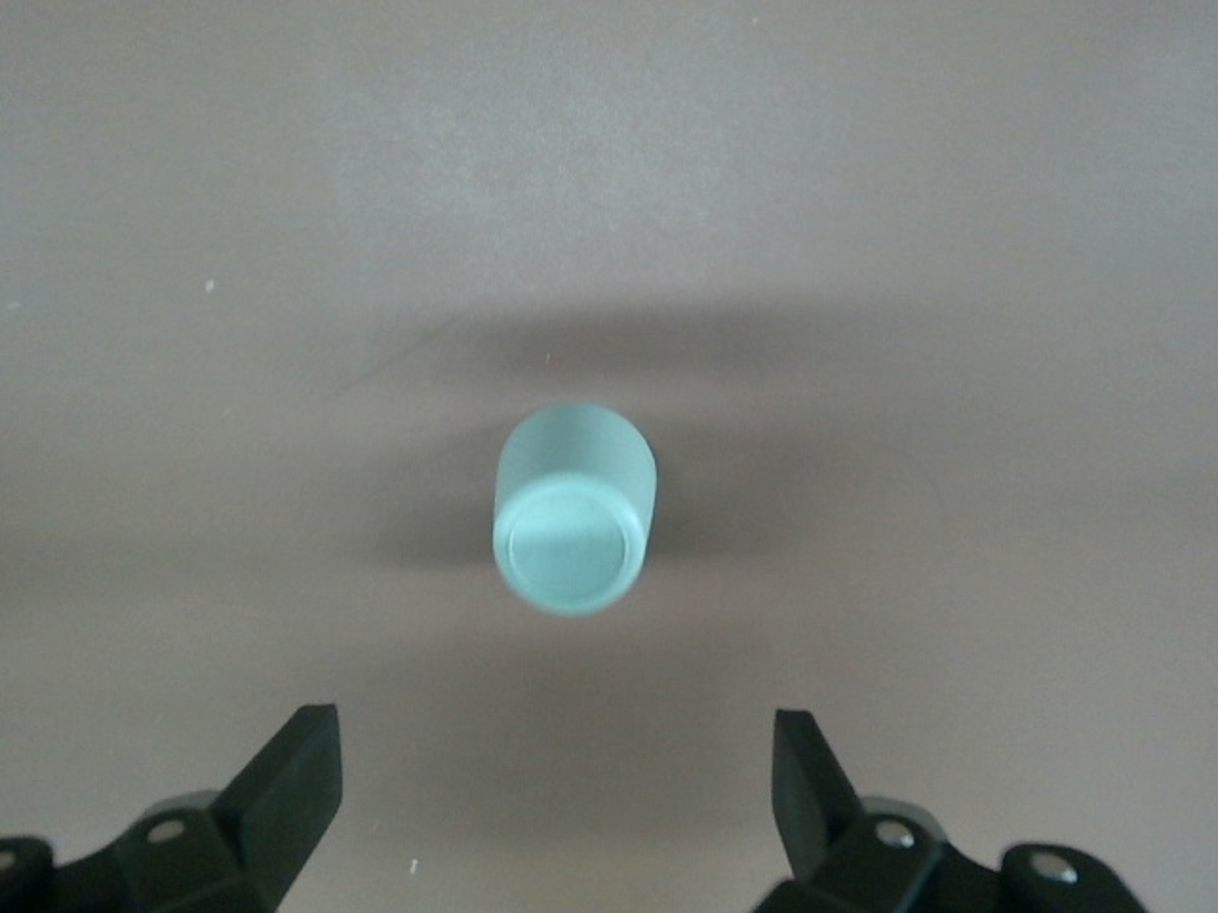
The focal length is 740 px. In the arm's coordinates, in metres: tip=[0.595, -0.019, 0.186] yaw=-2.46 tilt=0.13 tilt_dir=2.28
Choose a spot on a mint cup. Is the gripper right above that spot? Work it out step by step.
Mint cup: at (577, 466)
Going straight down, the gripper lands at: (579, 549)
Offset right in the image ≈ 0.000 m
Offset up in the image ≈ 0.028 m
Image right, in the arm's axes = (cos(yaw), sin(yaw)) = (cos(-2.46), sin(-2.46)) = (-0.777, -0.630)
Image up, in the arm's axes = (-sin(yaw), cos(yaw)) = (0.630, -0.777)
Move = offset right × image right + offset up × image up = 0.000 × (-0.777, -0.630) + 0.028 × (0.630, -0.777) = (0.018, -0.022) m
New position = tip + move = (0.595, -0.019) + (0.018, -0.022) = (0.613, -0.041) m
Distance to move = √(0.018² + (-0.022)²) = 0.028 m
Lined up (within 0.02 m)? 0.028 ≥ 0.02, so no
